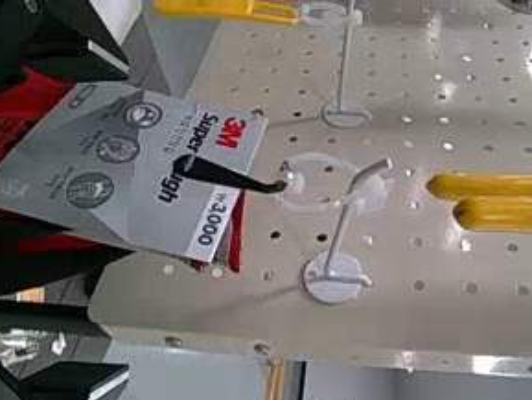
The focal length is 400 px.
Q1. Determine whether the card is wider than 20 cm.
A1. no

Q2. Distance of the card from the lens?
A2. 15.3 cm

